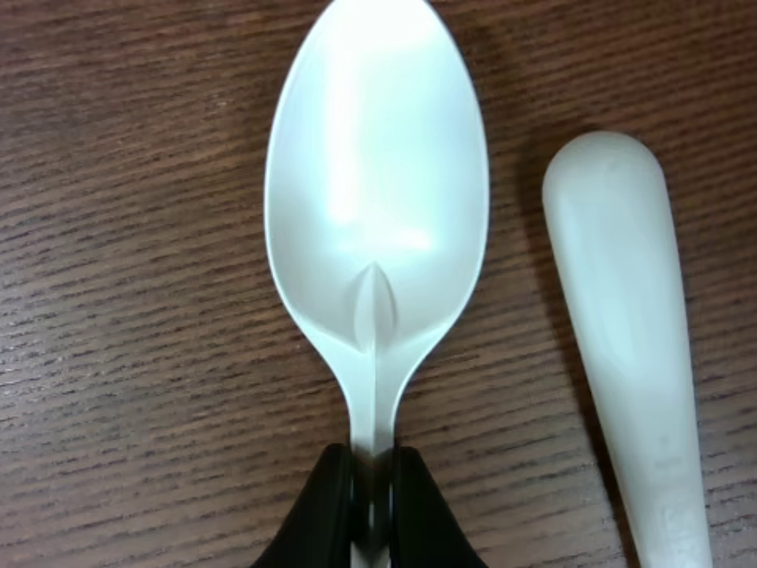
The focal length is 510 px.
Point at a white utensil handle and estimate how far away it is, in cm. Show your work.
Location: (604, 183)
Edges: (584, 363), (688, 342)
Apparent size = sqrt((688 - 584)^2 + (363 - 342)^2) = 106 px
Actual size: about 1.9 cm
Depth = focal length * actual size / apparent size = 510 * 1.9 / 106 = 9.1 cm
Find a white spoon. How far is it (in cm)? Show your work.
Location: (377, 155)
Edges: (265, 231), (486, 231)
Apparent size = 486 - 265 = 221 px
Actual size: about 3.9 cm
Depth = focal length * actual size / apparent size = 510 * 3.9 / 221 = 9.0 cm
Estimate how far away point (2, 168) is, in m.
0.10
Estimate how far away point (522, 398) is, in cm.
10.1
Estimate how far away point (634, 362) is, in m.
0.09
